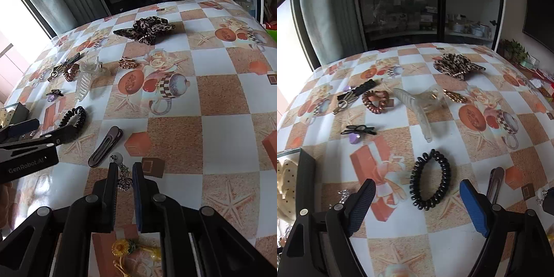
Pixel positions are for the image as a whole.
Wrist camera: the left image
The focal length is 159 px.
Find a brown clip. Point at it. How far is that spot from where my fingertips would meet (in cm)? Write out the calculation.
Where the fingertips would meet: at (125, 172), depth ~ 12.9 cm
Brown clip: at (105, 146), depth ~ 18.9 cm
Ahead = object depth - fingertip depth = 18.9 - 12.9 = 6.0 cm
Right of the fingertips ~ -2.3 cm
Down from the fingertips ~ -1.5 cm
Total distance = sqrt(ahead**2 + right**2 + down**2) = sqrt(6.0**2 + (-2.3)**2 + (-1.5)**2) = 6.6 cm
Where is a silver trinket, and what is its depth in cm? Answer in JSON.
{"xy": [123, 182], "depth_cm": 12.5}
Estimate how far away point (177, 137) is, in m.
0.163
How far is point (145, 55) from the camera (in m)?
0.256
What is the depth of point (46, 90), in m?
0.328
